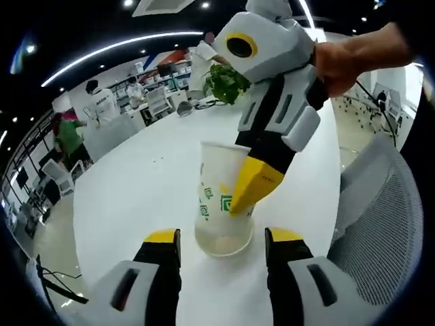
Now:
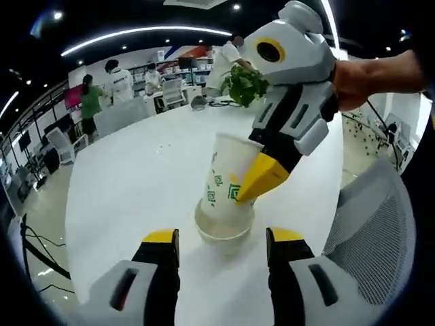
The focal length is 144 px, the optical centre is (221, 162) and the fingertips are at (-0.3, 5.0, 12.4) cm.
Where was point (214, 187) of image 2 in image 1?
[205, 201]
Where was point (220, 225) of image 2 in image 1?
[219, 239]
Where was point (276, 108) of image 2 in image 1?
[260, 106]
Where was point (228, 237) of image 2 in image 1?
[228, 253]
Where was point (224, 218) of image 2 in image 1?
[221, 232]
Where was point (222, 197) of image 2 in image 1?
[215, 211]
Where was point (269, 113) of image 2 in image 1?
[253, 112]
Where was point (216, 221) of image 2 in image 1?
[213, 235]
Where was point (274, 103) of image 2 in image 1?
[258, 101]
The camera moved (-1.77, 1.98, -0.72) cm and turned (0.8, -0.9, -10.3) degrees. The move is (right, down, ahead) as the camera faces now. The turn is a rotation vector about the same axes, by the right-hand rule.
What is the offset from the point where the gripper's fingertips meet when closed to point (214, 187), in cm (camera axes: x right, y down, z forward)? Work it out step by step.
Same point in image 1: (205, 201)
Lens distortion: too large to triangulate
Depth by eye ≈ 14.0 cm
Right of the camera = (x - centre x) · depth / focal length = (214 - 221) · 14.0 / 144 = -0.7 cm
Down from the camera = (y - centre y) · depth / focal length = (187 - 162) · 14.0 / 144 = 2.4 cm
Offset = (right, down, depth) - fingertips = (-0.7, 2.4, 14.0) - (-0.3, 5.0, 12.4) = (-0.4, -2.6, 1.6) cm
Between the fingers? no
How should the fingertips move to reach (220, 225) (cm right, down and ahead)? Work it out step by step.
Same point in image 1: (219, 239)
Lens distortion: too large to triangulate
Depth by eye ≈ 14.7 cm
Right of the camera ≈ 0.0 cm
Down from the camera ≈ 6.9 cm
Offset = (right, down, depth) - fingertips = (0.0, 6.9, 14.7) - (-0.3, 5.0, 12.4) = (0.3, 1.9, 2.3) cm
Between the fingers? no
